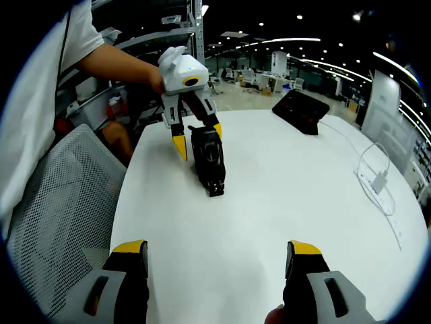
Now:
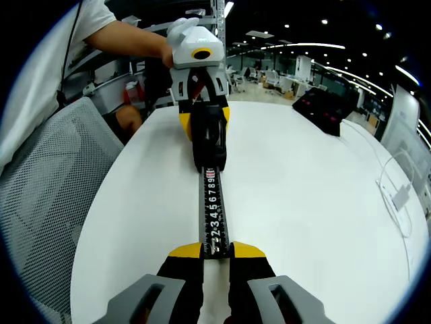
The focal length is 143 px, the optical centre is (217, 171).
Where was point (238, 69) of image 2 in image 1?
[214, 71]
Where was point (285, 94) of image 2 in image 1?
[263, 91]
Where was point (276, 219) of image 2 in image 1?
[270, 216]
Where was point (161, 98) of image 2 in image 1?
[144, 111]
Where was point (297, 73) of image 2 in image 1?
[273, 69]
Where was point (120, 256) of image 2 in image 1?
[154, 267]
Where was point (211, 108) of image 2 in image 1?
[210, 134]
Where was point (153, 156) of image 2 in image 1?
[158, 176]
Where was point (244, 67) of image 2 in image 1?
[220, 68]
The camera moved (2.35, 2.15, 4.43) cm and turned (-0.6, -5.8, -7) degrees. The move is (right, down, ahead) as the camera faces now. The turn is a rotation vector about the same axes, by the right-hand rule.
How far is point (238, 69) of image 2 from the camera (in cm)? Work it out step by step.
In image 1: (214, 71)
Lens distortion: too large to triangulate
Depth ≈ 425.8 cm
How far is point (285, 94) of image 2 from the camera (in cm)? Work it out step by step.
In image 1: (263, 91)
Lens distortion: too large to triangulate
Depth ≈ 328.6 cm
